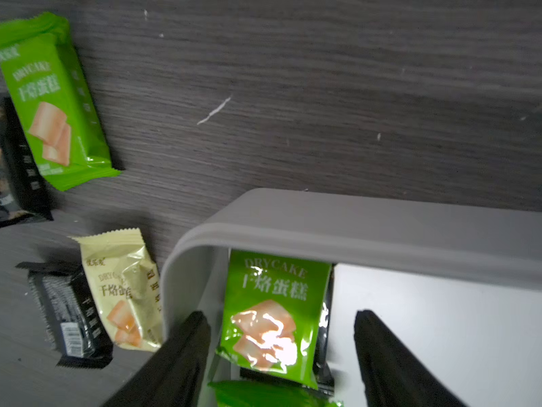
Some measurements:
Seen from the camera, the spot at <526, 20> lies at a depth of 8.1 cm.
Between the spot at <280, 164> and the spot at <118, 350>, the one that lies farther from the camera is the spot at <118, 350>.
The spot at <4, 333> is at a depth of 20.8 cm.
